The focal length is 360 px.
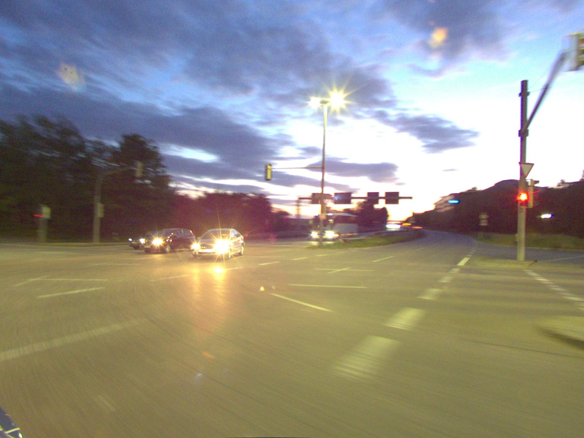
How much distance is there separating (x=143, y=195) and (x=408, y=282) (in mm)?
41213

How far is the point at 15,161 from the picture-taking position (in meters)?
40.6

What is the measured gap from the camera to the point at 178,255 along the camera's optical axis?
20212mm

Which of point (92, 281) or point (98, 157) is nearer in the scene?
point (92, 281)

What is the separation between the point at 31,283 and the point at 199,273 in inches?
187

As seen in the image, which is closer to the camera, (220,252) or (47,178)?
(220,252)

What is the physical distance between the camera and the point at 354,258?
1954cm

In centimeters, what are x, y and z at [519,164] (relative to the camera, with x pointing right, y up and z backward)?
(1002, 234, -1668)

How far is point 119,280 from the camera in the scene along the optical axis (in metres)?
10.3

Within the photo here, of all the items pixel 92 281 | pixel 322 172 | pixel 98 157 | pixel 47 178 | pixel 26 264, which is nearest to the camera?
pixel 92 281

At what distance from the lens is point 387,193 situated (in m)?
65.4

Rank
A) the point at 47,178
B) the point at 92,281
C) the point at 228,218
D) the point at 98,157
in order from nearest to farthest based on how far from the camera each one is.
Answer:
the point at 92,281 → the point at 47,178 → the point at 98,157 → the point at 228,218

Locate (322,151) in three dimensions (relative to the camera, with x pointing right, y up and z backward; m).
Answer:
(2.38, 5.09, -28.47)

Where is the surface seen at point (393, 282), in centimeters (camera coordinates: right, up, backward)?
(289, -177, -1059)

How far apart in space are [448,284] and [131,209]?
137 feet

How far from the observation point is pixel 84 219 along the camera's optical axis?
41.8 m

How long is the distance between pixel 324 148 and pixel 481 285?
19.9 metres

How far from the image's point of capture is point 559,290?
30.9ft

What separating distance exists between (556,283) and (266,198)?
56.2 metres

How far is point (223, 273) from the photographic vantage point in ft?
40.9

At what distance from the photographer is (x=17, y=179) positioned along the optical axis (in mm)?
40130

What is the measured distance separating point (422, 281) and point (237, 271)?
20.1 feet

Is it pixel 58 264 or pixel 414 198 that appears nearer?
pixel 58 264
